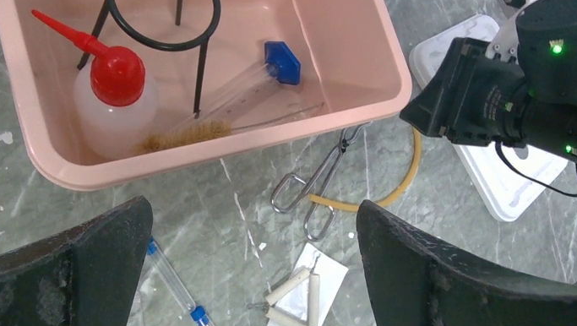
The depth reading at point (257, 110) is 0.39 metres.
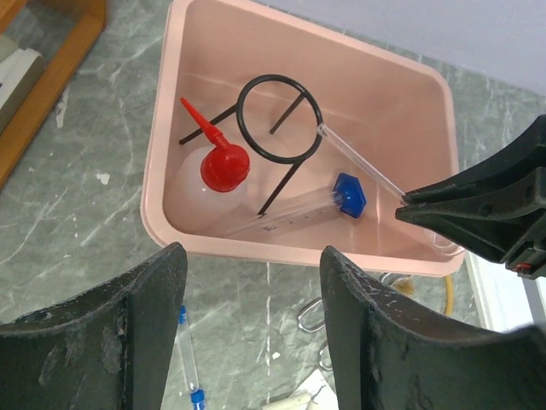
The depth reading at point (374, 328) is 0.07 metres.
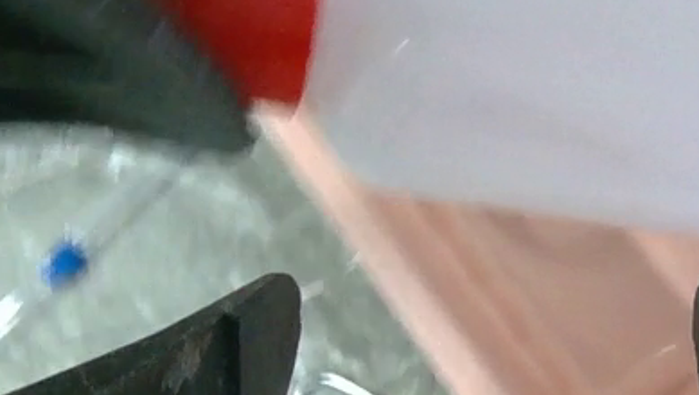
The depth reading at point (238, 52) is 0.14 metres.
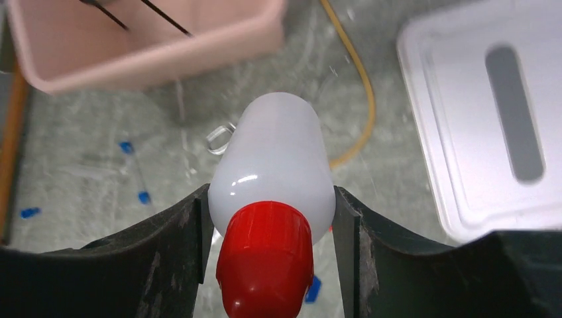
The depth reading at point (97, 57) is 0.39 metres.
